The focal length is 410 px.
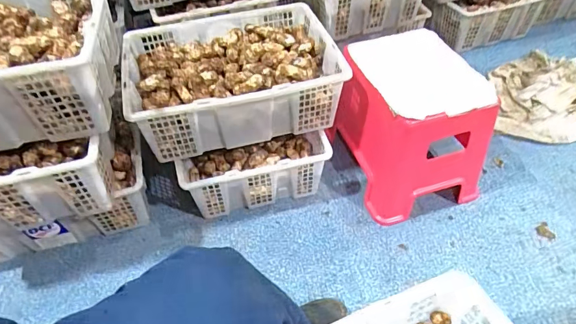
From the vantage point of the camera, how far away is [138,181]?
0.84 m

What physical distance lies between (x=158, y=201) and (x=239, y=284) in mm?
683

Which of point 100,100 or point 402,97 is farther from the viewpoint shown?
point 402,97

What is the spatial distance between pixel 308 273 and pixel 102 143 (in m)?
0.51

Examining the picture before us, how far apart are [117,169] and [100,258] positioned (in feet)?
0.69

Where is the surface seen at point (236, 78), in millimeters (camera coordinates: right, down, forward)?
(-109, -177, 862)

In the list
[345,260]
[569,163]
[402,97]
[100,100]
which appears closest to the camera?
[100,100]

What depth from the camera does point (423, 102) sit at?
0.81 metres

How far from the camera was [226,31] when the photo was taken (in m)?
0.99

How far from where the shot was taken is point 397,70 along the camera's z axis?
2.889 feet

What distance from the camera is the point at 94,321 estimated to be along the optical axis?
12.96 inches

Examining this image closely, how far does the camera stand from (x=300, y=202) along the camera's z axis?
1.02 meters

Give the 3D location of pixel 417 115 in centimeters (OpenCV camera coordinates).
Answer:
(25.0, -9.0, 78.9)

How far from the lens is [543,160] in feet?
3.69

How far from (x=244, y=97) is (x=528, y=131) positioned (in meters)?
0.88

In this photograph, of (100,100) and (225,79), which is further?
(225,79)

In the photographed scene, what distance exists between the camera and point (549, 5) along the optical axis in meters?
1.43

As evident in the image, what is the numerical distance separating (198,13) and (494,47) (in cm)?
103.8

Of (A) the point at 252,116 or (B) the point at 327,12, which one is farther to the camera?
(B) the point at 327,12

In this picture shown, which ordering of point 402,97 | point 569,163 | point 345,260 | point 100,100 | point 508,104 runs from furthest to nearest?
point 508,104 → point 569,163 → point 345,260 → point 402,97 → point 100,100

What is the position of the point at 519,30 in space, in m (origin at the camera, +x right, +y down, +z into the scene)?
(0.818, -0.463, 1.449)

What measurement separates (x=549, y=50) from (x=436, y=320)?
1.24m

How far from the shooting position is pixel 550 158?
113.0 centimetres
